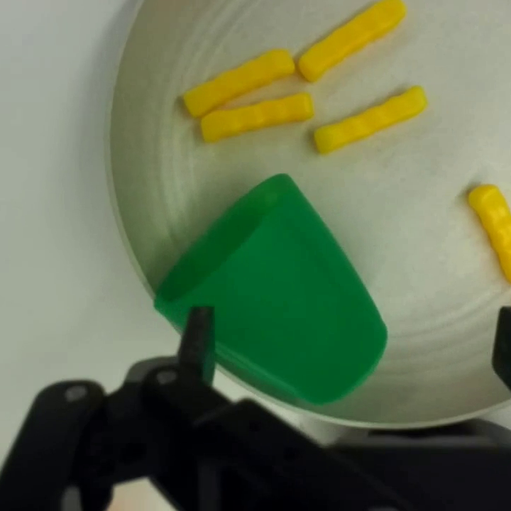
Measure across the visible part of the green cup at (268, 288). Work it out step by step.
Physical size ≈ 8.8 cm
Endpoints: (209, 229), (361, 382)
Size in pixels = √((361 − 209)² + (382 − 229)²) = 216 px
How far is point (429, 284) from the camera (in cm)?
25.5
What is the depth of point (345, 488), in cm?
7.5
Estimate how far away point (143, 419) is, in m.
0.111
